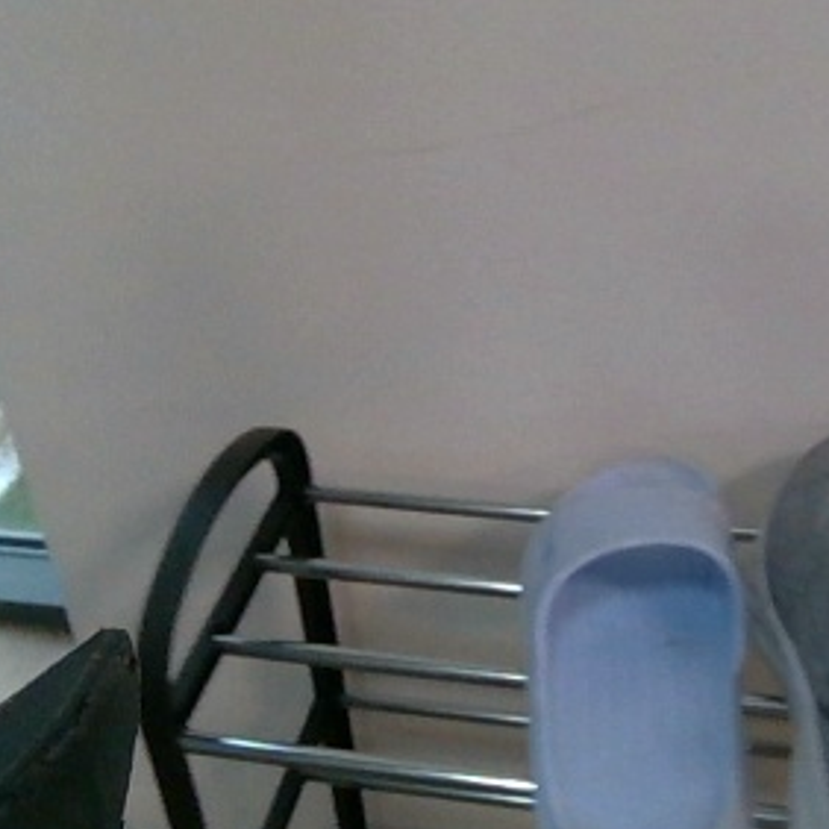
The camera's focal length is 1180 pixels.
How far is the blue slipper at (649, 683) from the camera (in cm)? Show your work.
Physical size ≈ 9.1 cm
Opposite edges: (528, 689), (743, 679)
Size in the image = √((743 − 528)² + (689 − 679)²) = 215 px
Distance = focal length × physical size / size in the image = 1180 × 9.1 / 215 = 49.9 cm
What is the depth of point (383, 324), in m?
0.620
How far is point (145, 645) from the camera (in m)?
0.586
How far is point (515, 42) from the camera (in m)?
0.538
